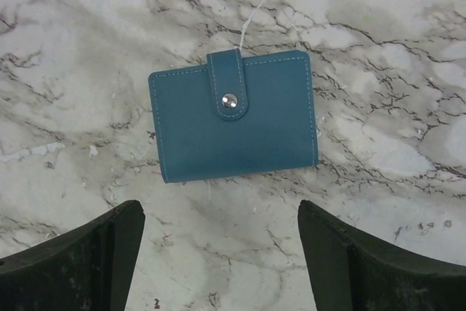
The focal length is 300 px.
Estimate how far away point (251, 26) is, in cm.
19.9
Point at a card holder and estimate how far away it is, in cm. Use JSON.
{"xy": [233, 125], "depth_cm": 19.4}
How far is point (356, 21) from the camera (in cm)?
19.5
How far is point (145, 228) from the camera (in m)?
0.232
